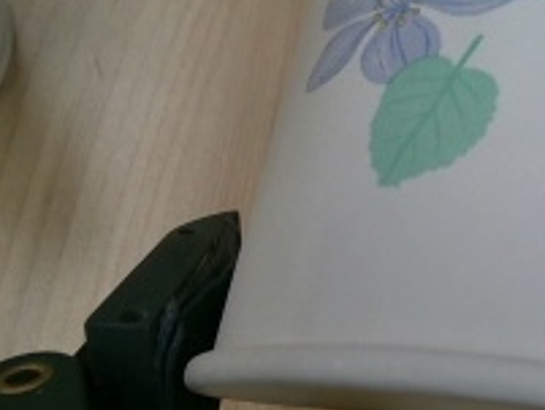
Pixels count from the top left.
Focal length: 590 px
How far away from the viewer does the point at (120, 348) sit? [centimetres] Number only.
6.9
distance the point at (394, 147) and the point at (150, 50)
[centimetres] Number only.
14.3
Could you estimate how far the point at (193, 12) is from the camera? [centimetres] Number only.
19.5
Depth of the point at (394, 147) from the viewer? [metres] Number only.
0.061
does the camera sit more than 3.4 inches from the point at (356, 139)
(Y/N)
N
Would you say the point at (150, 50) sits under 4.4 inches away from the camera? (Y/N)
N
